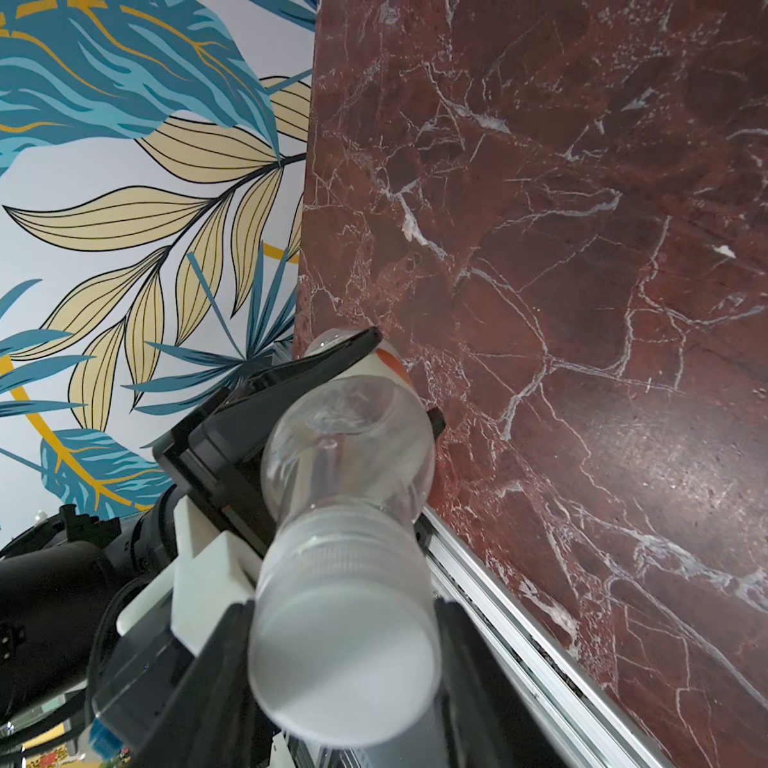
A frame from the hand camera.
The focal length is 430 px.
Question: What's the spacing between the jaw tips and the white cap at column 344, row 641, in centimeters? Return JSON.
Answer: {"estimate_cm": 1.7}

